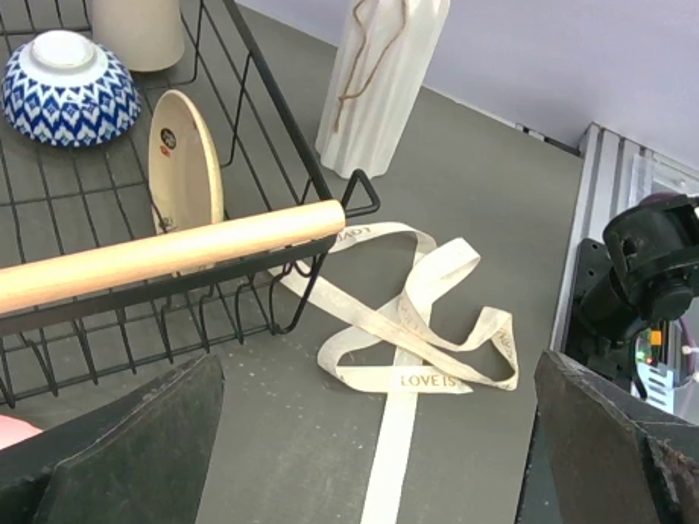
Taking the ribbed white vase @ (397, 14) as reference, does the small plate @ (184, 163) lie to the right or left of it in the picture?

left

Determine whether a 5 inches forward translation of the gripper leaves the fingertips short of the point level with the small plate @ (184, 163). Return a boolean.

true

With the ribbed white vase as the fixed target, is the small plate @ (184, 163) moved down or up in the image?

up

